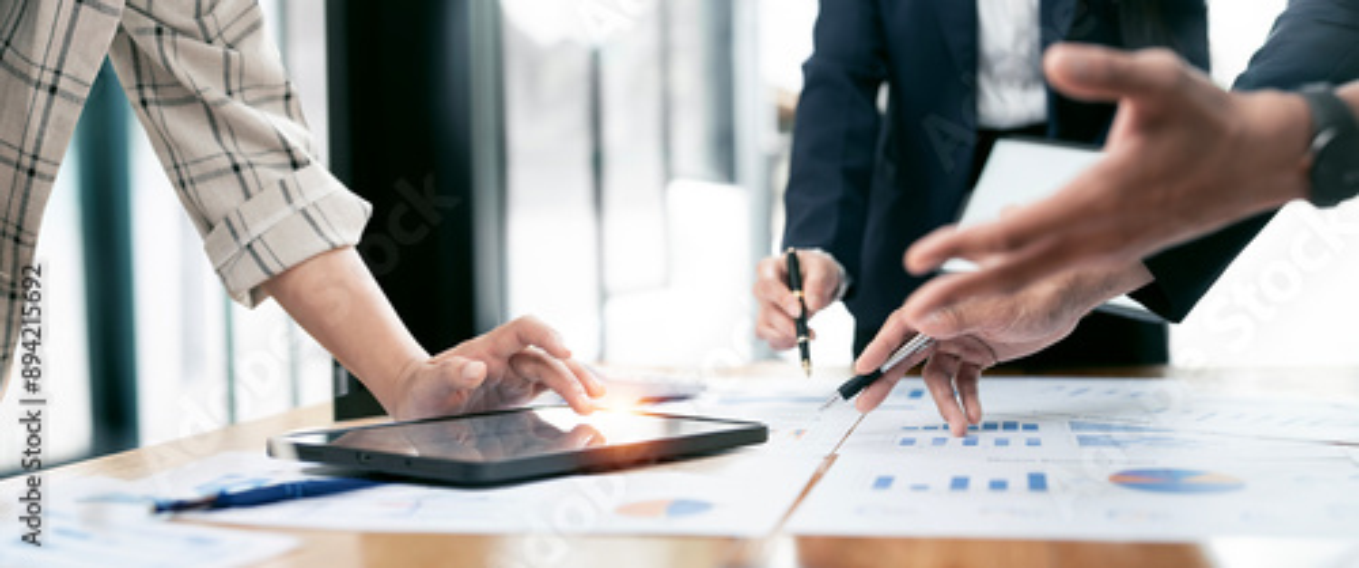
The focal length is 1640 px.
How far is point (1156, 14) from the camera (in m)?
1.36
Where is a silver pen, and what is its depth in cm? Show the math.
Pixel: (881, 370)
Opposite edges: (822, 409), (930, 338)
Apparent size = √((930 − 822)² + (409 − 338)²) = 129 px
Real size ≈ 7.9 cm
Depth = focal length × real size / apparent size = 1640 × 7.9 / 129 = 100.4 cm
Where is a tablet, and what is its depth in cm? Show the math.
Pixel: (515, 444)
Opposite edges: (270, 455), (765, 433)
Apparent size = √((765 − 270)² + (455 − 433)²) = 495 px
Real size ≈ 25.7 cm
Depth = focal length × real size / apparent size = 1640 × 25.7 / 495 = 85.1 cm
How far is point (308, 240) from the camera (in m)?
1.00
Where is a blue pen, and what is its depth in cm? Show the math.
Pixel: (265, 495)
Opposite edges: (156, 509), (379, 482)
Apparent size = √((379 − 156)² + (509 − 482)²) = 225 px
Real size ≈ 10.7 cm
Depth = focal length × real size / apparent size = 1640 × 10.7 / 225 = 78.0 cm
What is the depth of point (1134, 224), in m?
0.65
